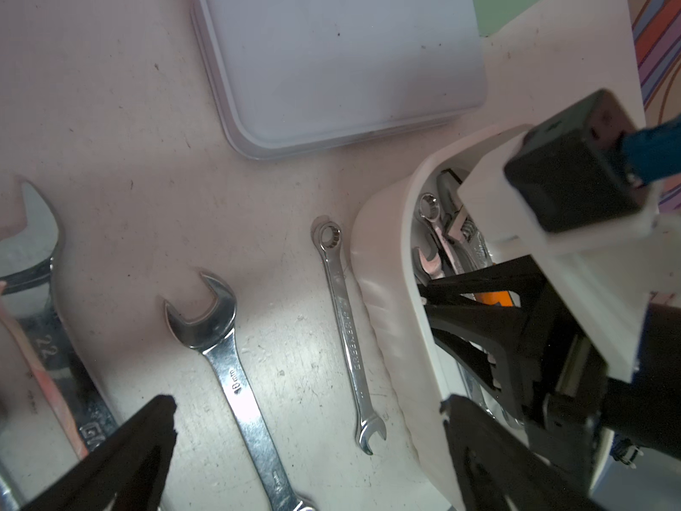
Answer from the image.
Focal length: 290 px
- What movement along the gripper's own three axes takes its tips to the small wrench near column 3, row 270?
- Left by 12.7 centimeters, up by 2.8 centimeters, forward by 4.0 centimeters.
